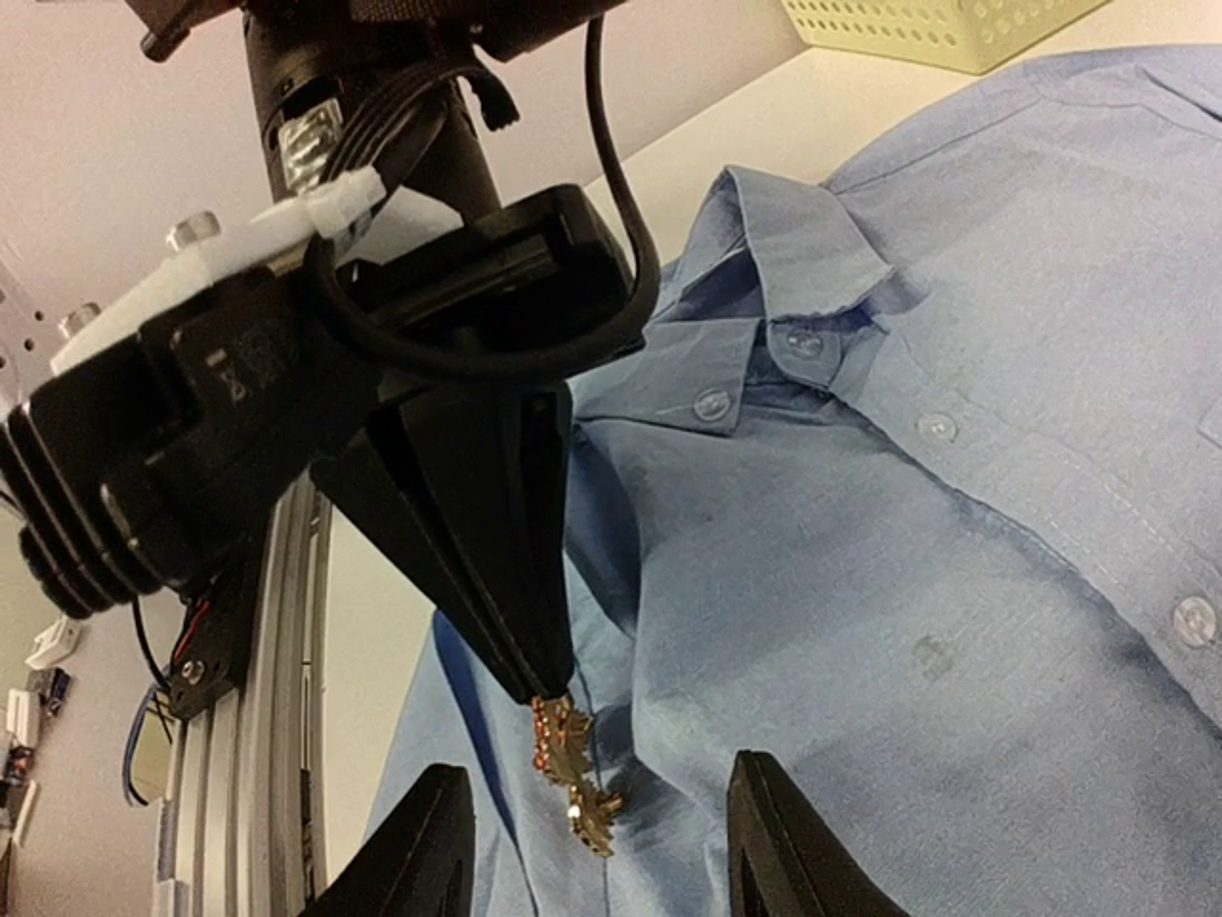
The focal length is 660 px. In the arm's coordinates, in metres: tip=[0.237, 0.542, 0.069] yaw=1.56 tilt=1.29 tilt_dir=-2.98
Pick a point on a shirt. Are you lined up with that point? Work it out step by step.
Shirt: pixel (898, 482)
Where the gripper would land if it went straight down: (730, 847)
Offset right in the image ≈ 0.061 m
Offset up in the image ≈ 0.082 m
Image right, in the arm's axes = (cos(yaw), sin(yaw)) = (cos(1.56), sin(1.56)) = (0.011, 1.000)
Image up, in the arm's axes = (-sin(yaw), cos(yaw)) = (-1.000, 0.011)
Move = offset right · image right + offset up · image up = 0.061 · (0.011, 1.000) + 0.082 · (-1.000, 0.011) = (-0.081, 0.062) m
Target = tip + move = (0.237, 0.542) + (-0.081, 0.062) = (0.156, 0.604) m
Length of the move = √((-0.081)² + 0.062²) = 0.102 m
Lined up (within 0.02 m)? 0.102 ≥ 0.02, so no
